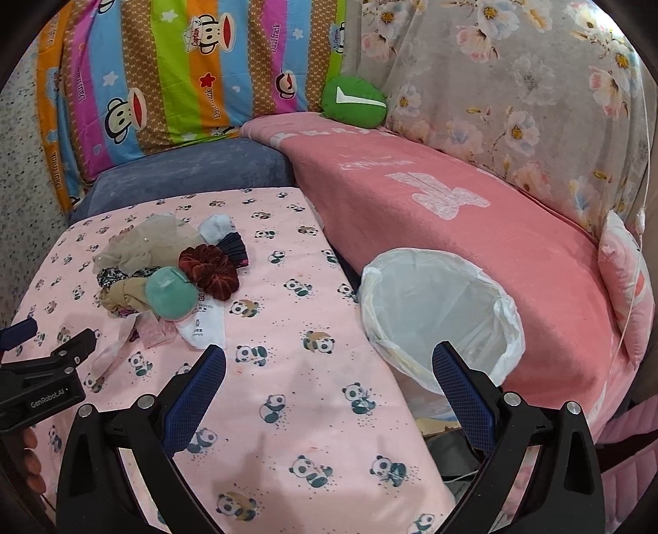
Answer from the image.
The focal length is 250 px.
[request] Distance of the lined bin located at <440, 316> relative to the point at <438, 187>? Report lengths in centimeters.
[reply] 35.5 cm
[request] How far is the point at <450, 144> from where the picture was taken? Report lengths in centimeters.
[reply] 95.4 cm
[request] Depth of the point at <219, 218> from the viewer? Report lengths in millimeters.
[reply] 356 mm
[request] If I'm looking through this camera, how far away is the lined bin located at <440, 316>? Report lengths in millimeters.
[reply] 466 mm
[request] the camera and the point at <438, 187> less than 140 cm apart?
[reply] yes
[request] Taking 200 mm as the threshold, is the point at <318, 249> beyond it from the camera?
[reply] yes
